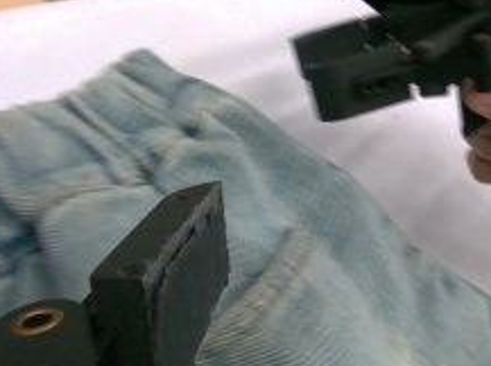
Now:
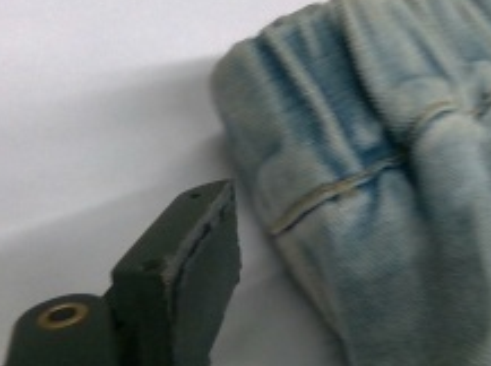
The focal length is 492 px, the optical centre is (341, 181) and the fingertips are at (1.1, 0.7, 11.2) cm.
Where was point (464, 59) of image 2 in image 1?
[128, 134]
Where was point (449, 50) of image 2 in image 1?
[109, 131]
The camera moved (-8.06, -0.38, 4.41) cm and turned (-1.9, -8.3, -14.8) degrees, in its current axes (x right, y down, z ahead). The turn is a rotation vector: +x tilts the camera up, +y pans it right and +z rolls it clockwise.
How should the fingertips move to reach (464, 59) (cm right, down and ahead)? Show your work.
Same point in image 1: (128, 134)
Lens distortion: small
Corrected for the turn = (128, 134) rotated by (1.9, 8.3, 14.8) degrees = (226, 78)
Disparity in x = 226 - 464 = -238 px
Pixels from centre = 226 - 341 = -115 px
Depth = (focal length * move right - pixels from centre * move ahead) / disparity = (492 * (-8.06) - (-115) * 4.41) / (-238) = (-3965.52 - (-507.15)) / (-238) = -3458.37 / (-238) = 14.5 cm
Right of the camera = (x - centre x) * depth / focal length = (464 - 341) * 14.5 / 492 = 3.6 cm
Down from the camera = (y - centre y) * depth / focal length = (59 - 181) * 14.5 / 492 = -3.6 cm
Offset = (right, down, depth) - fingertips = (3.6, -3.6, 14.5) - (1.1, 0.7, 11.2) = (2.5, -4.3, 3.3) cm
Is that point where the fingertips would close? no
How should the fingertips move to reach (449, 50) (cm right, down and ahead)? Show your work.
Same point in image 1: (109, 131)
Lens distortion: small
Corrected for the turn = (109, 131) rotated by (1.9, 8.3, 14.8) degrees = (210, 72)
Disparity in x = 210 - 449 = -239 px
Pixels from centre = 210 - 341 = -131 px
Depth = (focal length * move right - pixels from centre * move ahead) / disparity = (492 * (-8.06) - (-131) * 4.41) / (-239) = (-3965.52 - (-577.71)) / (-239) = -3387.81 / (-239) = 14.2 cm
Right of the camera = (x - centre x) * depth / focal length = (449 - 341) * 14.2 / 492 = 3.1 cm
Down from the camera = (y - centre y) * depth / focal length = (50 - 181) * 14.2 / 492 = -3.8 cm
Offset = (right, down, depth) - fingertips = (3.1, -3.8, 14.2) - (1.1, 0.7, 11.2) = (2.0, -4.5, 3.0) cm
Is that point where the fingertips would close? no
